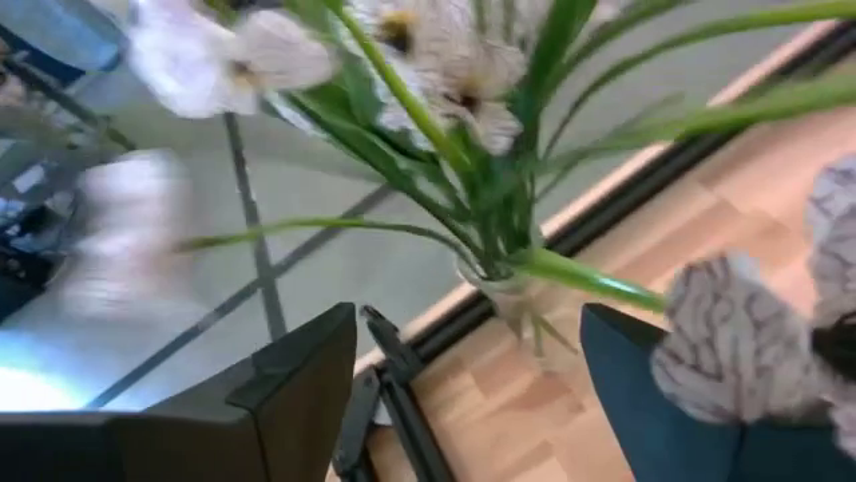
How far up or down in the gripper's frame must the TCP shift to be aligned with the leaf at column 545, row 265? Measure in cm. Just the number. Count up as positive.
-2.6

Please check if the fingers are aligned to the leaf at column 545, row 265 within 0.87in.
No.

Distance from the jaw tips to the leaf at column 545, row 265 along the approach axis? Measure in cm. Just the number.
9.7

